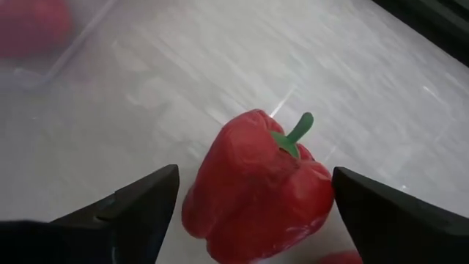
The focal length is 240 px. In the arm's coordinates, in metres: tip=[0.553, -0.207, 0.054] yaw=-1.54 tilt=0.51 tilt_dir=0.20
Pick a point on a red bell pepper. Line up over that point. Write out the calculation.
Red bell pepper: pixel (34, 19)
Going straight down, the gripper lands at: (258, 173)
Offset right in the image: about -0.133 m
Offset up in the image: about 0.089 m
Image right, in the arm's axes = (cos(yaw), sin(yaw)) = (cos(-1.54), sin(-1.54)) = (0.031, -1.000)
Image up, in the arm's axes = (-sin(yaw), cos(yaw)) = (1.000, 0.031)
Move = offset right * image right + offset up * image up = -0.133 * (0.031, -1.000) + 0.089 * (1.000, 0.031) = (0.085, 0.136) m
Goal = tip + move = (0.553, -0.207) + (0.085, 0.136) = (0.638, -0.071) m
Distance to move = sqrt(0.085^2 + 0.136^2) = 0.160 m
Lined up before the move (within 0.02 m)? 0.160 >= 0.02, so no
